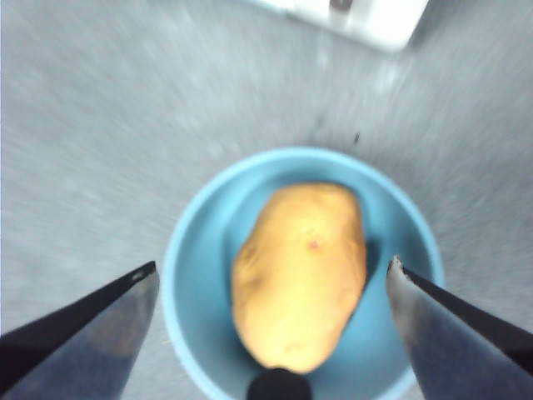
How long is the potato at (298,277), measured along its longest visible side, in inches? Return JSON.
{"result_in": 4}
